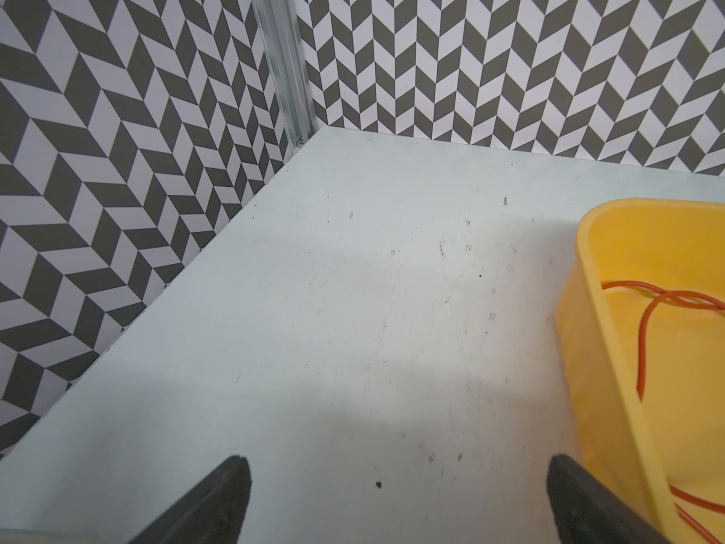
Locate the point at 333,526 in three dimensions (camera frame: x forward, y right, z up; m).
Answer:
(0.159, -0.016, -0.131)

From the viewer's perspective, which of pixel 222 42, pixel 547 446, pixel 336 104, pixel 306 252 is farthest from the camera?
pixel 336 104

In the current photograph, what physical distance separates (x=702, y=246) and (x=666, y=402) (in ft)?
0.36

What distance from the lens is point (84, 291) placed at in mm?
290

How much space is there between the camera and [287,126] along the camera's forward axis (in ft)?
1.69

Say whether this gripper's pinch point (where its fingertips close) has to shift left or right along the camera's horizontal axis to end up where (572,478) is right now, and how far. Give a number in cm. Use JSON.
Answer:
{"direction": "right", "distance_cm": 4.6}

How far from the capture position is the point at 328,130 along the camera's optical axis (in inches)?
20.10

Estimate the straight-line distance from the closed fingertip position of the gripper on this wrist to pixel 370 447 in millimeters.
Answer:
102

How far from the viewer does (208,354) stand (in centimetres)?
23.7

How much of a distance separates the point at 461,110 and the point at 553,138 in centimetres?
12.6

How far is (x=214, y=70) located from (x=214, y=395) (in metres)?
0.34

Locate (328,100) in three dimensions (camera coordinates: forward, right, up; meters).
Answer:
(0.490, -0.046, 0.240)

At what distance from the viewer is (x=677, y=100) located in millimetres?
329

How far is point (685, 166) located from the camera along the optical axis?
36.2 centimetres

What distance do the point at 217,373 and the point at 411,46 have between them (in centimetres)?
41.5

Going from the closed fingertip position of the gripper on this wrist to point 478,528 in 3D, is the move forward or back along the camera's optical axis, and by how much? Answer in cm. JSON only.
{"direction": "forward", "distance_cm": 6.2}

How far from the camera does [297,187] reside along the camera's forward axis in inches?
15.48

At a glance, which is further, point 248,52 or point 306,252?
point 248,52

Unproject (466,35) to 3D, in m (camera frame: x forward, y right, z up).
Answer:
(0.376, 0.127, 0.262)

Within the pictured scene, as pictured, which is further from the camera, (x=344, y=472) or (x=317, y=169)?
(x=317, y=169)

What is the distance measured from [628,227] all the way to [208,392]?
0.32 metres

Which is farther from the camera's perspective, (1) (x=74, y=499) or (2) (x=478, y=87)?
(2) (x=478, y=87)

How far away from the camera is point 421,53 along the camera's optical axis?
1.326 feet

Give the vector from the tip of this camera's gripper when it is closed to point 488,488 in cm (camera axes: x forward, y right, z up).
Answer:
(7.2, 6.4, -5.9)

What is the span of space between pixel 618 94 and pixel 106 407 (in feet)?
1.86

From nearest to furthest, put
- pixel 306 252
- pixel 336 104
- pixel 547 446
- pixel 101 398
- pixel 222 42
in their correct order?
pixel 547 446
pixel 101 398
pixel 306 252
pixel 222 42
pixel 336 104

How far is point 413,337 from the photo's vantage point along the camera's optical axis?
230mm
